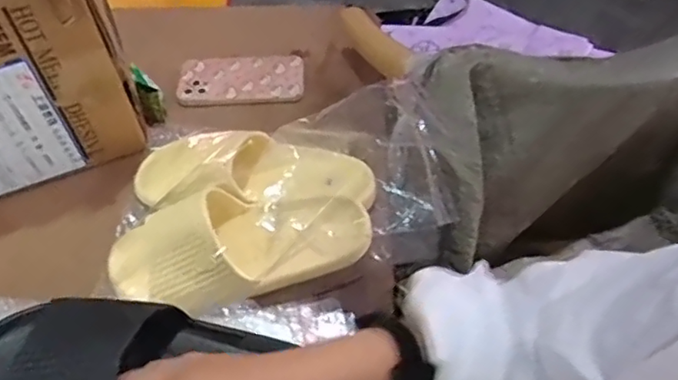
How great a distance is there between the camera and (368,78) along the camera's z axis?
2.599ft

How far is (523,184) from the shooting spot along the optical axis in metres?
0.682

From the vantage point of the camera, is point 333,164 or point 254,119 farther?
point 254,119

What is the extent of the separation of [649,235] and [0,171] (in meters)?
0.759

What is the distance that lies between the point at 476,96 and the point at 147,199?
376 mm

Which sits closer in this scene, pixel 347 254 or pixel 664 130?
pixel 347 254

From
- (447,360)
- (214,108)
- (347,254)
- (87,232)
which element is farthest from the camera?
(214,108)

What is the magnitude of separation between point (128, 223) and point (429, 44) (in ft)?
1.694

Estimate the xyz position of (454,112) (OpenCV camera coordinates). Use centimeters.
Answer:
(11.9, -8.0, 61.4)

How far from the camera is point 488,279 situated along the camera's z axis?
1.474 ft

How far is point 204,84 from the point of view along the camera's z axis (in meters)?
0.748

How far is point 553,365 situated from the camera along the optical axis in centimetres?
39.0

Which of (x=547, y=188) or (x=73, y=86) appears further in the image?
(x=547, y=188)

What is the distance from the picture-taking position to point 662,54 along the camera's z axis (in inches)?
26.84

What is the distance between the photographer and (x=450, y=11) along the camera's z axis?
1026 millimetres

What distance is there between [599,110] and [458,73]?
0.508 feet

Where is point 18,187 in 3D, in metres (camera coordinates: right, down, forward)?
(-0.358, -0.003, 0.659)

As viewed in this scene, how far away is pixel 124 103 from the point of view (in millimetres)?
641

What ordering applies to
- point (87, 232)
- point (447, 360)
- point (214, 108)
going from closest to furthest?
point (447, 360)
point (87, 232)
point (214, 108)

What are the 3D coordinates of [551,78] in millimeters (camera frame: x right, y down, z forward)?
(226, -119, 636)

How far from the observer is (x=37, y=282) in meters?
0.627

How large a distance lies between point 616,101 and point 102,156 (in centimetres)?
57.2

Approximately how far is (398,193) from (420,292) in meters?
0.248
